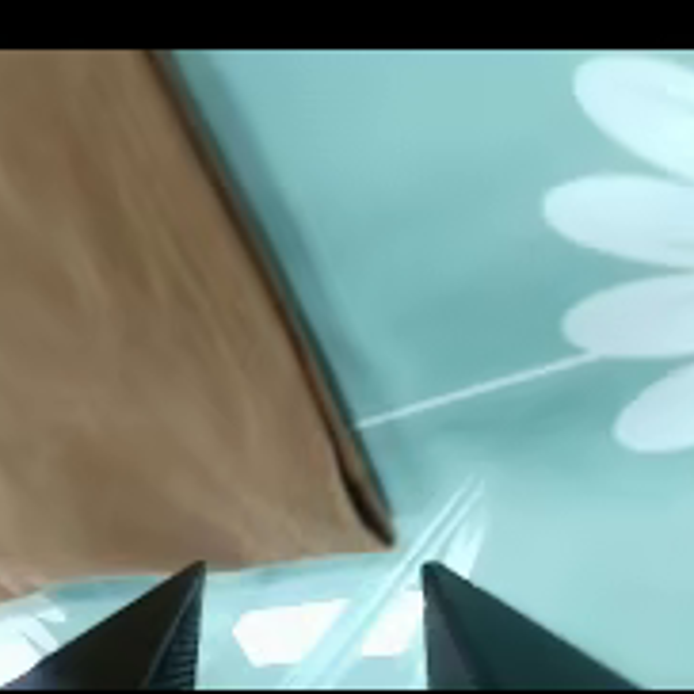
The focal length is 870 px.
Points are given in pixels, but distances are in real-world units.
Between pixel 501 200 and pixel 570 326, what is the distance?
0.027m

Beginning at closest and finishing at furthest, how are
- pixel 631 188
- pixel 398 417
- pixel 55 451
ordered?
pixel 631 188 < pixel 398 417 < pixel 55 451

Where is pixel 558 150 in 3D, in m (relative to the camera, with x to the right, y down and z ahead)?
(0.036, -0.033, 0.155)

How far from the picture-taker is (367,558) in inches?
8.66

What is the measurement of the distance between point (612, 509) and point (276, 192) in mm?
96

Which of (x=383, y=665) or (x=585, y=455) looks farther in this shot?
(x=383, y=665)

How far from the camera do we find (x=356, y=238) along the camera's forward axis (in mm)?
182

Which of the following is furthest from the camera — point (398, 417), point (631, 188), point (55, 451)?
point (55, 451)

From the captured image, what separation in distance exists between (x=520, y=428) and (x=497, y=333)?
2.2 centimetres

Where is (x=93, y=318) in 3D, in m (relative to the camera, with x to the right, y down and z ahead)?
(-0.067, -0.008, 0.230)

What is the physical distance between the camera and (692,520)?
173 millimetres

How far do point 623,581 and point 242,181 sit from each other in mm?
118

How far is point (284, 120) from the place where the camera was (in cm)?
17.9

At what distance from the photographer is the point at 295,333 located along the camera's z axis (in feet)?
0.654

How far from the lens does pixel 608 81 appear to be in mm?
147

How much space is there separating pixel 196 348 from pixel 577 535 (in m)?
0.100

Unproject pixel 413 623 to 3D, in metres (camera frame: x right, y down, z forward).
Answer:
(0.017, 0.072, 0.222)

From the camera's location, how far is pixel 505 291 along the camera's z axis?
0.560 ft

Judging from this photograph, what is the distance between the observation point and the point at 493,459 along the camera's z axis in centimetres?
18.9

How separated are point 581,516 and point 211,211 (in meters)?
0.104

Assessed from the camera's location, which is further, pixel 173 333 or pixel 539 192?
pixel 173 333

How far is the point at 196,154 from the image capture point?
0.192 meters

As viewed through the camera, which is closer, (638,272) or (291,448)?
(638,272)
